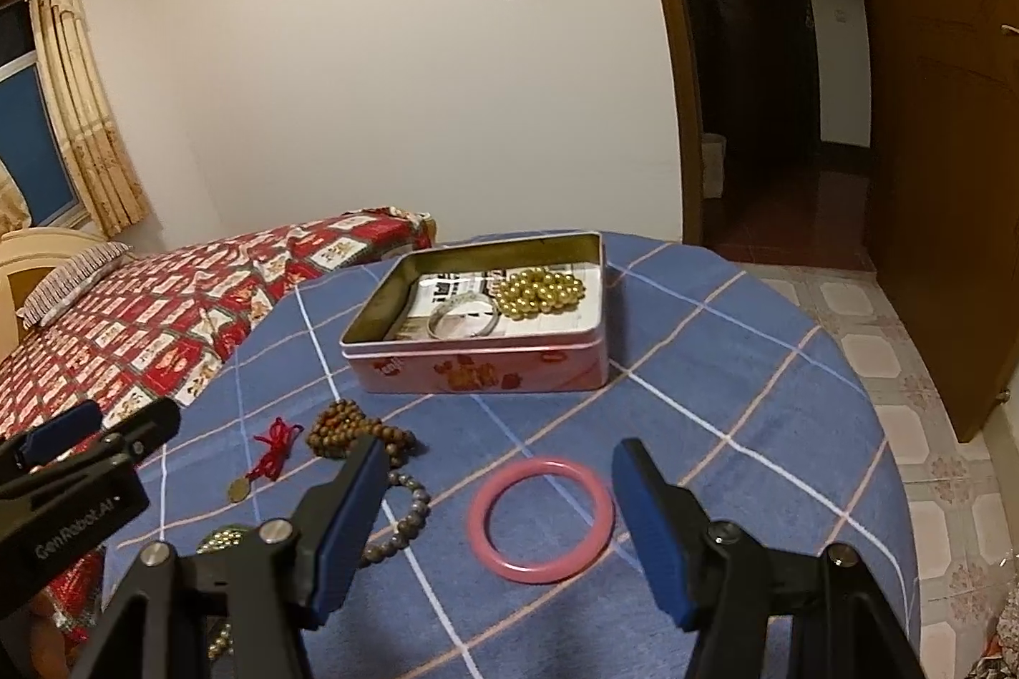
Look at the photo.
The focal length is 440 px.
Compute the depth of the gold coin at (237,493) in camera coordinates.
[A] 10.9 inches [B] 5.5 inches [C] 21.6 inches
[A] 10.9 inches
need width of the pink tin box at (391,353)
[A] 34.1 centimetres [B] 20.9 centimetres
[B] 20.9 centimetres
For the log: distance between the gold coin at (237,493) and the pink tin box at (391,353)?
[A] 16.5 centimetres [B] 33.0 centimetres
[A] 16.5 centimetres
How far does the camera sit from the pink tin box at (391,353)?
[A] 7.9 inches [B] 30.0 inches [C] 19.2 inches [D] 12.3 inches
[D] 12.3 inches
